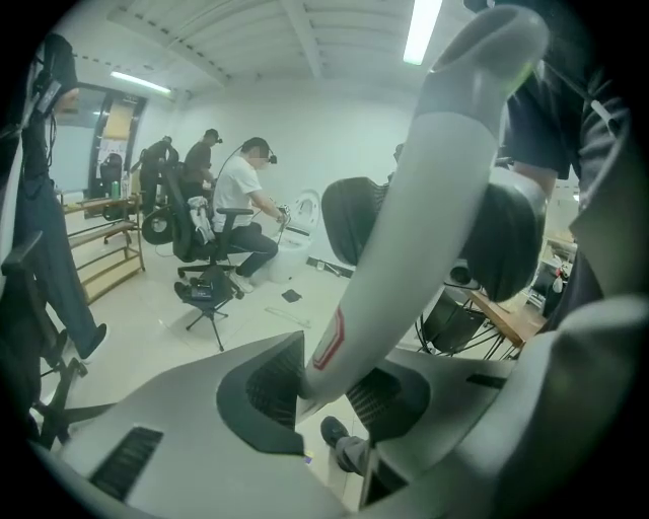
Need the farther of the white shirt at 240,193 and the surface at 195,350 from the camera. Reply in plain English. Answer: Of the white shirt at 240,193 and the surface at 195,350, the more distant from the viewpoint is the white shirt at 240,193.
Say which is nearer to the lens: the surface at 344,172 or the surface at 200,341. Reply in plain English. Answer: Of the surface at 344,172 and the surface at 200,341, the one in front from the camera's view is the surface at 200,341.
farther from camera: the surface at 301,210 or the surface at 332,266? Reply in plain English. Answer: Seen from the camera, of the surface at 301,210 and the surface at 332,266 the further one is the surface at 332,266.
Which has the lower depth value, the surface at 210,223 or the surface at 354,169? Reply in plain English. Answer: In this photo, of the surface at 210,223 and the surface at 354,169, the one closer to the camera is the surface at 210,223.
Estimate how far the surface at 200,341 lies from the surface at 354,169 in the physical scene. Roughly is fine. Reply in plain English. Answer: Taking depth into account, the surface at 354,169 and the surface at 200,341 are 2.3 m apart.
